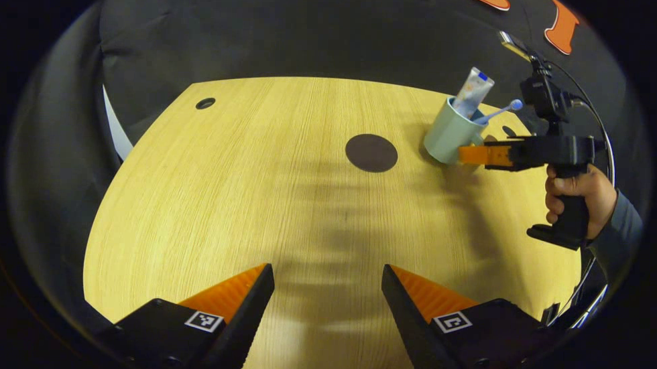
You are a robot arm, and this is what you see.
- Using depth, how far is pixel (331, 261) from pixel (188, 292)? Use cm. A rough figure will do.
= 18
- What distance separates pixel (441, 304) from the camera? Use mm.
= 86
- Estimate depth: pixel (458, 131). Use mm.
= 253
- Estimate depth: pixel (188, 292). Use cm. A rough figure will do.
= 18
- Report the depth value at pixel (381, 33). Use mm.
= 367
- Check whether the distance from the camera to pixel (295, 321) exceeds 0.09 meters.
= yes
